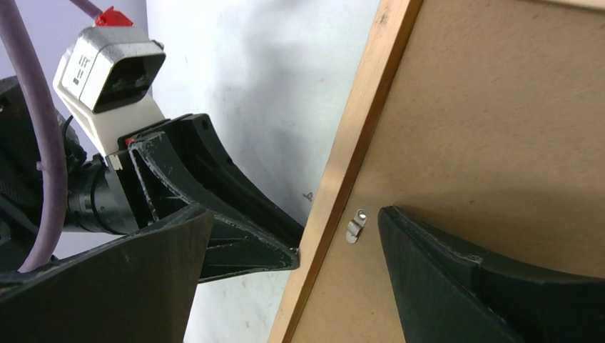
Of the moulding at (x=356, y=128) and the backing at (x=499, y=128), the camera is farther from the moulding.
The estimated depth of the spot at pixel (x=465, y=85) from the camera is 119 mm.
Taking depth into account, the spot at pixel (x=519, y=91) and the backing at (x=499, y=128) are 14 mm apart.
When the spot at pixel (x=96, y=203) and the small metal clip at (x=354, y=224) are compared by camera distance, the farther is the spot at pixel (x=96, y=203).
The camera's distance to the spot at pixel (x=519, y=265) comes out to 76 mm.
